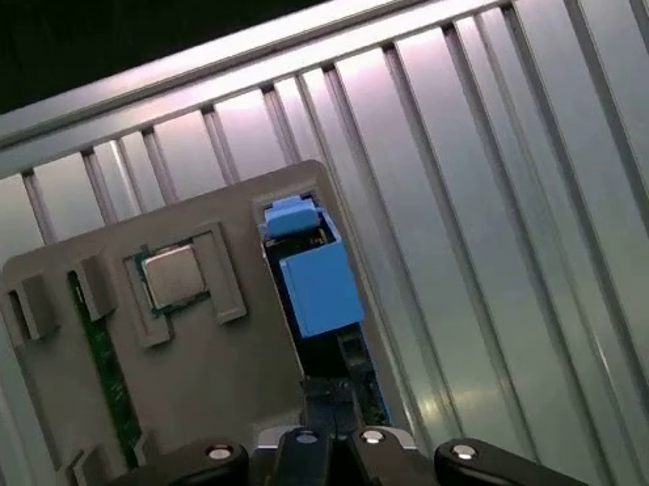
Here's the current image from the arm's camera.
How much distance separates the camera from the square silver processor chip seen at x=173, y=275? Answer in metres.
0.30 metres
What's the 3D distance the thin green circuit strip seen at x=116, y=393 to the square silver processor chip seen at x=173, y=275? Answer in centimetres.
7 centimetres
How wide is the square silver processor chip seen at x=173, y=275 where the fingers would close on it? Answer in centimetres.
3 centimetres
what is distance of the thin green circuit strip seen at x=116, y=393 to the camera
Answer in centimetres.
30 centimetres
